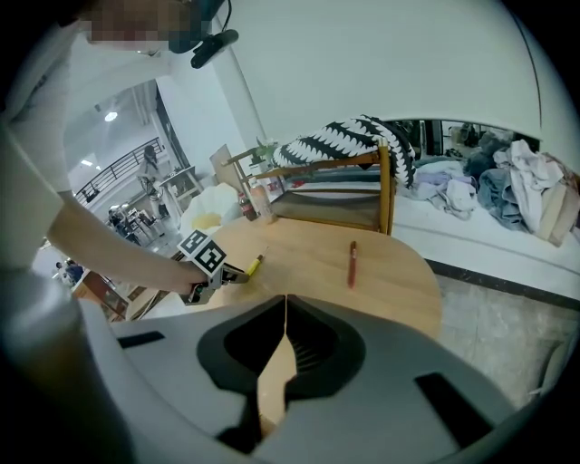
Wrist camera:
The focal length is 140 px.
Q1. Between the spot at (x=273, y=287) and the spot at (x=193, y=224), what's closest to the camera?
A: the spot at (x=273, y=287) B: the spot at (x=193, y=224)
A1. A

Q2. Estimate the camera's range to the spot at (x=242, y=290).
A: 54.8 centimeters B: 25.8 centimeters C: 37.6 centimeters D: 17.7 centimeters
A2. C

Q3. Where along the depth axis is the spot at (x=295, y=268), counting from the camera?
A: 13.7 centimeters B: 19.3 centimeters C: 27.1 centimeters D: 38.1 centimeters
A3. D

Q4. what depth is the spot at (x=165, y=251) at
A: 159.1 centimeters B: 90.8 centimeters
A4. A

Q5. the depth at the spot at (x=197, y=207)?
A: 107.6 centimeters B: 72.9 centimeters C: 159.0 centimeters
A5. C

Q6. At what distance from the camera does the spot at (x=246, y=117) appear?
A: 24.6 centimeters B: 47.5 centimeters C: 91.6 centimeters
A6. C

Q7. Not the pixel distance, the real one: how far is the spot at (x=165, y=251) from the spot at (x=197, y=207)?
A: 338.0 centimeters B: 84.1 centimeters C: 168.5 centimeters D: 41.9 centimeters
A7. B

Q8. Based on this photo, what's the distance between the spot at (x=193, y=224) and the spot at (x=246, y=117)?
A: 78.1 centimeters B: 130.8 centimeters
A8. B

